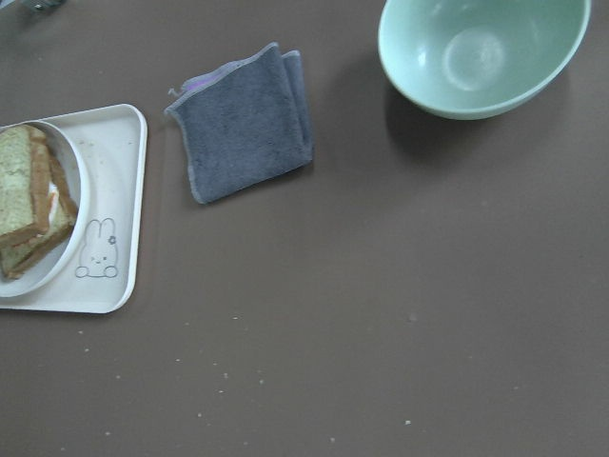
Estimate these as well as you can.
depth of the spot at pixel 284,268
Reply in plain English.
In this image, the depth of the spot at pixel 284,268 is roughly 0.388 meters.
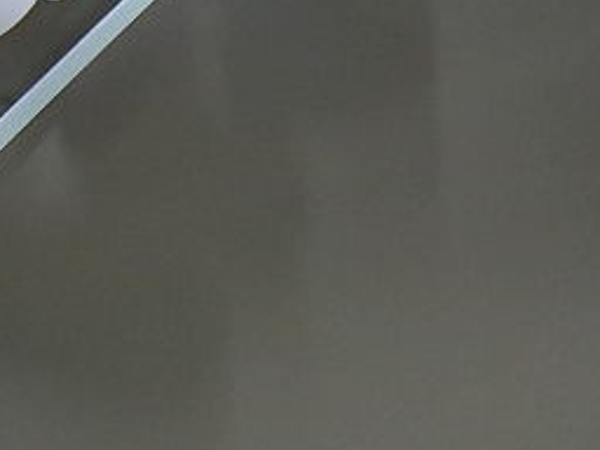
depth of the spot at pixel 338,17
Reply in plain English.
In this image, the depth of the spot at pixel 338,17 is roughly 0.460 meters.
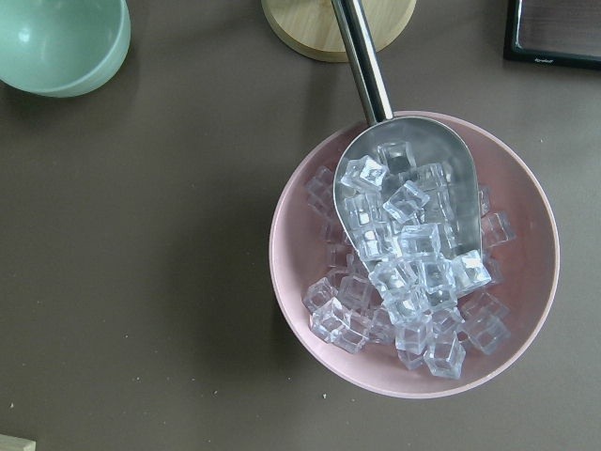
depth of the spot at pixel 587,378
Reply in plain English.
In this image, the depth of the spot at pixel 587,378 is roughly 0.376 meters.
